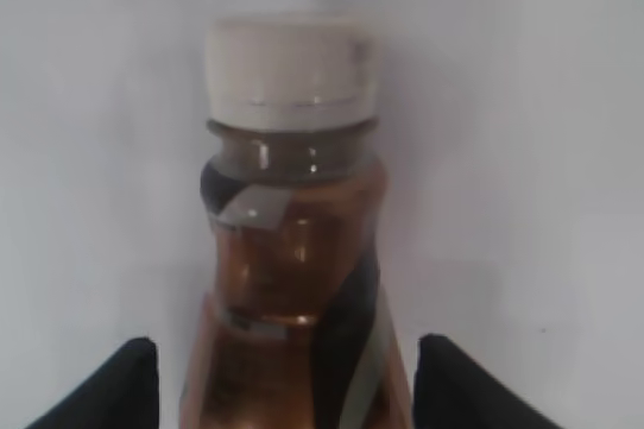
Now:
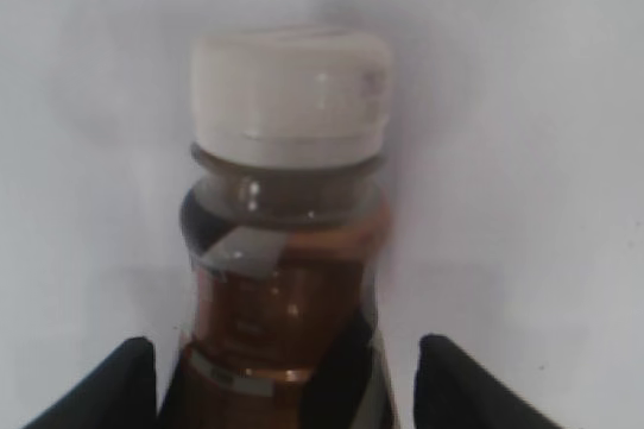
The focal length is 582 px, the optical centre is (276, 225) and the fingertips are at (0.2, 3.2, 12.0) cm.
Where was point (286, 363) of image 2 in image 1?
[297, 309]
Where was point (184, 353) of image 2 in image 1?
[208, 307]
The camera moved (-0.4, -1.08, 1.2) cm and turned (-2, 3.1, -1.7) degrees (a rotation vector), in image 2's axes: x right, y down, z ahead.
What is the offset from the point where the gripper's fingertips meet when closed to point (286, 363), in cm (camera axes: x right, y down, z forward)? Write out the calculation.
Match in image 1: (297, 309)
Lens distortion: small
Without the rotation = (297, 309) rotated by (2, -3.1, 1.7) degrees = (263, 288)
Parallax in y = 288 - 363 = -75 px
Pixels from centre = 288 - 225 = 63 px
Depth = (focal length * move down - pixels from centre * move ahead) / parallax = (582 * (-1.08) - 63 * 1.2) / (-75) = (-628.56 - 75.6) / (-75) = -704.16 / (-75) = 9.4 cm
Right of the camera = (x - centre x) * depth / focal length = (286 - 276) * 9.4 / 582 = 0.2 cm
Down from the camera = (y - centre y) * depth / focal length = (363 - 225) * 9.4 / 582 = 2.2 cm
From the fingertips = (right, down, depth) - fingertips = (0.2, 2.2, 9.4) - (0.2, 3.2, 12.0) = (0.0, -1.0, -2.6) cm
Would closing now pinch that exact spot? no
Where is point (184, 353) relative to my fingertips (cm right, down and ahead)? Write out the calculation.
Match in image 1: (208, 307)
Lens distortion: small
Without the rotation = (208, 307) rotated by (2, -3.1, 1.7) degrees = (174, 284)
Parallax in y = 284 - 353 = -69 px
Pixels from centre = 284 - 225 = 59 px
Depth = (focal length * move down - pixels from centre * move ahead) / parallax = (582 * (-1.08) - 59 * 1.2) / (-69) = (-628.56 - 70.8) / (-69) = -699.36 / (-69) = 10.1 cm
Right of the camera = (x - centre x) * depth / focal length = (184 - 276) * 10.1 / 582 = -1.6 cm
Down from the camera = (y - centre y) * depth / focal length = (353 - 225) * 10.1 / 582 = 2.2 cm
From the fingertips = (right, down, depth) - fingertips = (-1.6, 2.2, 10.1) - (0.2, 3.2, 12.0) = (-1.8, -1.0, -1.9) cm
Would closing now pinch that exact spot? maybe
